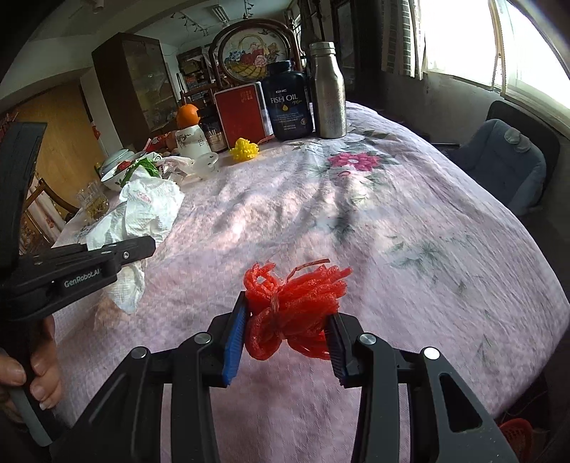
Query: Calculate the distance from the spot at 199,295 to the spot at 137,238. [millimeters] A rough figure will do. Just the number.
Result: 79
Query: I need to know which of the spot at 324,329 and the spot at 387,289 is farther from the camera.
Result: spot at 387,289
Query: Distance between the spot at 320,300 and the spot at 324,329 please
[millimeters] A rough figure will do. Just the number.
Result: 17
Query: Now determine: the spot at 324,280 or the spot at 210,417, which is farther from the camera?
Result: spot at 324,280
Query: Would you say the spot at 199,295 or the spot at 137,238 is farther from the camera?
Result: spot at 199,295
Query: Can you tell how far the spot at 320,300 is from the camera, in millimeters? A rough figure will do. Just the number.
Result: 91
